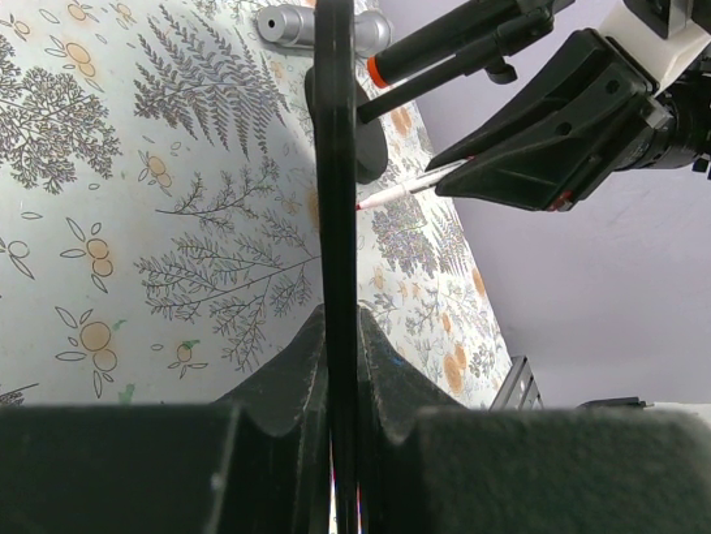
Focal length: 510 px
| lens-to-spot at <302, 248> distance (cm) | 34.3 |
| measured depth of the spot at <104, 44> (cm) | 24.6 |
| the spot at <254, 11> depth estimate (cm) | 39.1 |
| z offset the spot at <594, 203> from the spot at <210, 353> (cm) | 44.5 |
